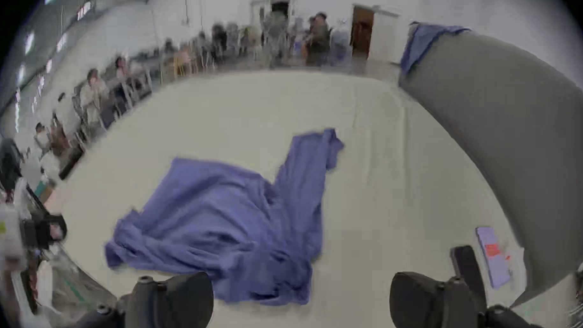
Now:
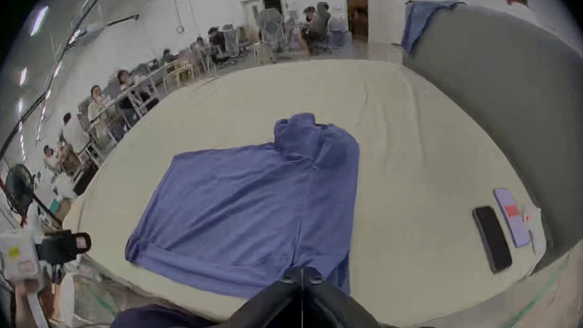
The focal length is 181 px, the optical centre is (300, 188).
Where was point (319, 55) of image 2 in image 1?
[316, 66]
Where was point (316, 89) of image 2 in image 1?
[307, 102]
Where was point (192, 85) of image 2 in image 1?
[189, 81]
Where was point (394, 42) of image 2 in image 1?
[394, 61]
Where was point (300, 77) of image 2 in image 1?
[294, 88]
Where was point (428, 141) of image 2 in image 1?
[414, 167]
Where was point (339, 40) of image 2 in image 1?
[339, 53]
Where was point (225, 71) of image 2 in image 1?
[223, 71]
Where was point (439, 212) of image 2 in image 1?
[416, 243]
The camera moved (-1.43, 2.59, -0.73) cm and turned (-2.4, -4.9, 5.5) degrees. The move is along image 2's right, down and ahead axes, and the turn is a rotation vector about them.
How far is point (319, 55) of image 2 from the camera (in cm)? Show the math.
Match in image 1: (316, 66)
Lens distortion: too large to triangulate
Estimated depth ~ 341.5 cm
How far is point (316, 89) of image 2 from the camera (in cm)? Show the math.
Match in image 1: (307, 102)
Lens distortion: too large to triangulate
Estimated depth ~ 69.5 cm
